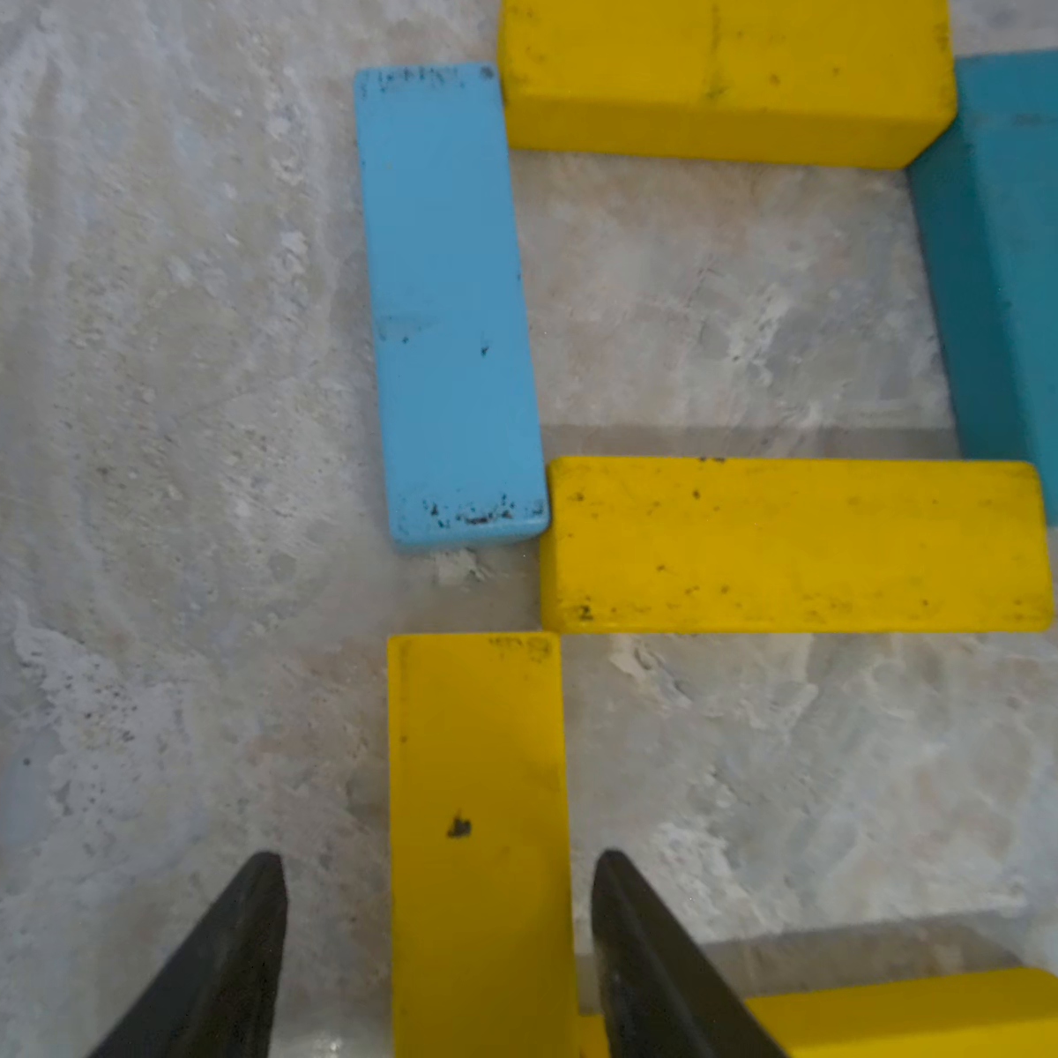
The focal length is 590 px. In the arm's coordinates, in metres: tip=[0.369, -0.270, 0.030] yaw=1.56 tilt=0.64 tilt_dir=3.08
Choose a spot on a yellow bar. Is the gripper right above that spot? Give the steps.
Yellow bar: pixel (475, 778)
Going straight down, the gripper lands at: (440, 867)
Offset right in the image ≈ 0.006 m
Offset up in the image ≈ 0.013 m
Image right, in the arm's axes = (cos(yaw), sin(yaw)) = (cos(1.56), sin(1.56)) = (0.011, 1.000)
Image up, in the arm's axes = (-sin(yaw), cos(yaw)) = (-1.000, 0.011)
Move = offset right · image right + offset up · image up = 0.006 · (0.011, 1.000) + 0.013 · (-1.000, 0.011) = (-0.013, 0.006) m
New position = tip + move = (0.369, -0.270) + (-0.013, 0.006) = (0.356, -0.264) m
Length of the move = √((-0.013)² + 0.006²) = 0.014 m
Lined up (within 0.02 m)? 0.014 < 0.02, so yes
